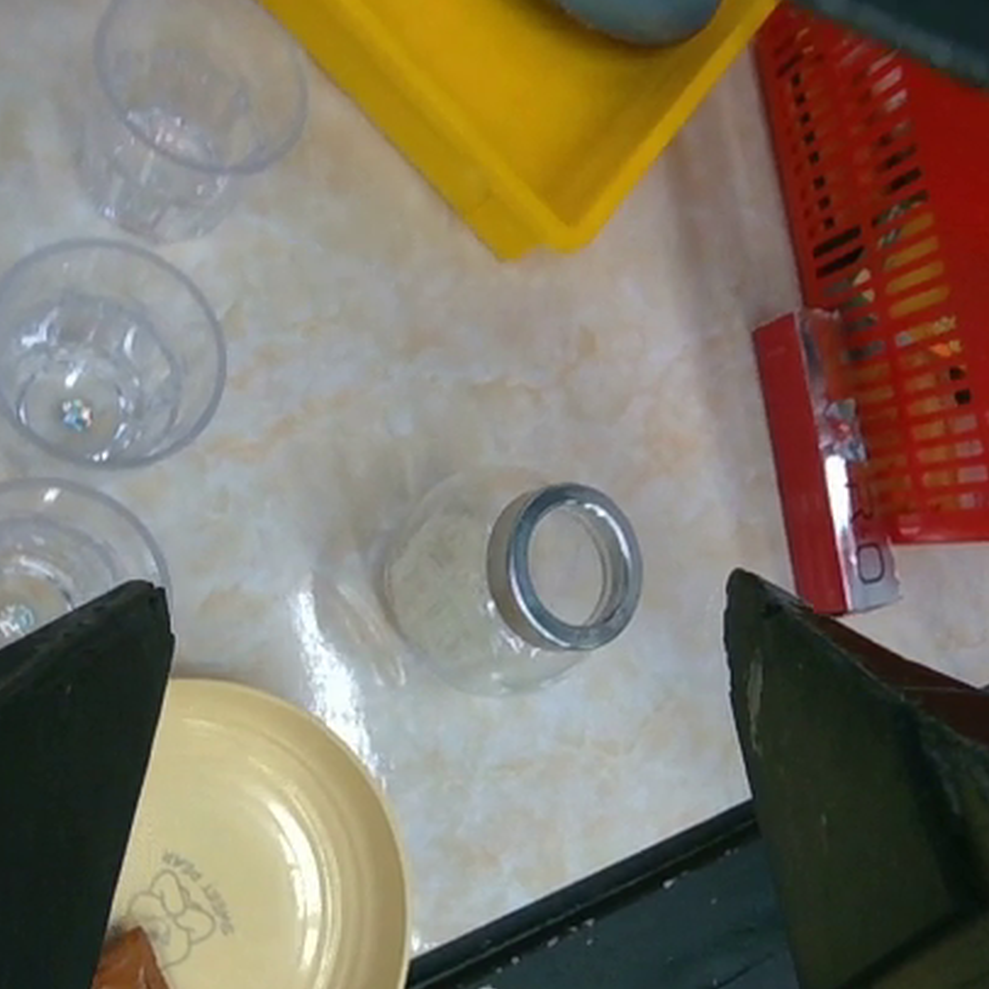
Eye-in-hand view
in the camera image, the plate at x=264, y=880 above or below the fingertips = Below.
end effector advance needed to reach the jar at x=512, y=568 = 13.2 cm.
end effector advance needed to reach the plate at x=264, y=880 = 4.7 cm.
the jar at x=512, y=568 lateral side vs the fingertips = Right.
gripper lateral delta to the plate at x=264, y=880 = Left by 7.5 cm.
